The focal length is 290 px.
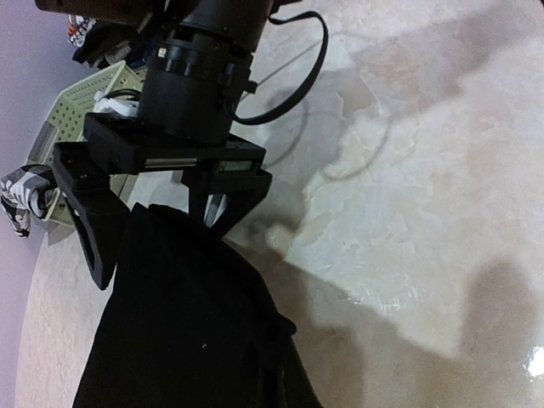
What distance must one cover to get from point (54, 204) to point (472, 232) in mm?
359

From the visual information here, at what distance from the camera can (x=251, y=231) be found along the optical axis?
218 mm

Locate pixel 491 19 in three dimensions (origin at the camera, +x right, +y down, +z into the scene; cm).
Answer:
(20.5, -16.7, 17.6)

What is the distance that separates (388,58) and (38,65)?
58.2cm

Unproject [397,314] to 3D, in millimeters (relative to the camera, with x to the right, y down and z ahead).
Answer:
(74, 67, 149)

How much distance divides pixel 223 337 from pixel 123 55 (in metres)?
0.396

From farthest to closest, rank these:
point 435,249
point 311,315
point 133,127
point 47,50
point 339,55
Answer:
point 47,50 > point 339,55 > point 311,315 > point 435,249 > point 133,127

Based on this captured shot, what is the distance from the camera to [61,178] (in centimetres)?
11.9

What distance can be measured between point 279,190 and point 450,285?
13.7 cm

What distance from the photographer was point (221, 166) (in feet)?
0.505

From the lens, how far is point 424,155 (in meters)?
0.174

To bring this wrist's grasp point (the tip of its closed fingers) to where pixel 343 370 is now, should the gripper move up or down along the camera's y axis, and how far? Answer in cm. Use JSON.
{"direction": "down", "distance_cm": 5.0}

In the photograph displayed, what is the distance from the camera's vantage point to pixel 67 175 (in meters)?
0.114

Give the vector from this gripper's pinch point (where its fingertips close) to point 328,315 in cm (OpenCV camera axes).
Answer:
(3.6, 2.0, 7.6)

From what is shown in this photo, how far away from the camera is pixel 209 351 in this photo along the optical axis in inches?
7.22

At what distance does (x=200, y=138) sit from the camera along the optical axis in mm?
142

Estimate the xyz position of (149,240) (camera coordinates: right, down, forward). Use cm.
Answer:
(-11.0, 3.8, 24.6)

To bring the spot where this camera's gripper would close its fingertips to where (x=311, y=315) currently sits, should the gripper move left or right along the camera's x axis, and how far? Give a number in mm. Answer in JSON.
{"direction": "right", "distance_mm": 26}

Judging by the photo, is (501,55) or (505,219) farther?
(501,55)

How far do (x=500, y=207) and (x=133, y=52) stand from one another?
0.448 meters

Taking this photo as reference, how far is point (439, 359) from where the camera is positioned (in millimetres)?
127

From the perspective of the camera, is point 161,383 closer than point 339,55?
Yes

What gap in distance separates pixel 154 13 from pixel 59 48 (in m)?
0.508

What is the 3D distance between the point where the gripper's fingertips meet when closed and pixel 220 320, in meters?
0.110

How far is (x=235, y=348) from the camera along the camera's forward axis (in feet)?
0.583

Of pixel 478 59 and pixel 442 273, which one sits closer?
pixel 442 273

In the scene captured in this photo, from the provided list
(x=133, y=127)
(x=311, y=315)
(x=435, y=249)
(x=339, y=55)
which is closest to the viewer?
(x=133, y=127)
